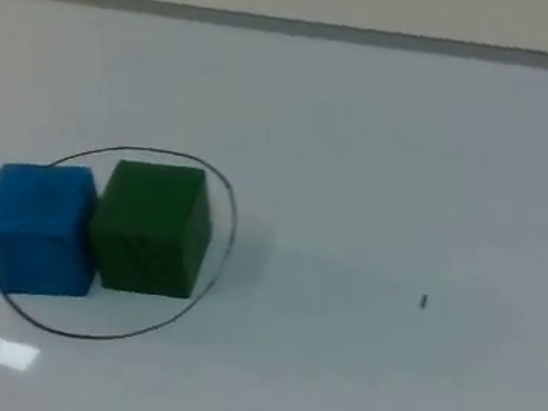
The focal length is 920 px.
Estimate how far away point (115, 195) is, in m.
0.475
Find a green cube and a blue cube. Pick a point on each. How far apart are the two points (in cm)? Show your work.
Green cube: pixel (151, 228), depth ≈ 45.9 cm
Blue cube: pixel (30, 231), depth ≈ 46.2 cm
Difference in the image plane ≈ 6.1 cm
Depth difference = 46.2 - 45.9 = 0.3 cm
Distance = sqrt(difference in the image plane^2 + depth difference^2) = sqrt(6.1^2 + 0.3^2) = 6.1 cm
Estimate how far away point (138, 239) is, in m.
0.461
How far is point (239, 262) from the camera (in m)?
0.511
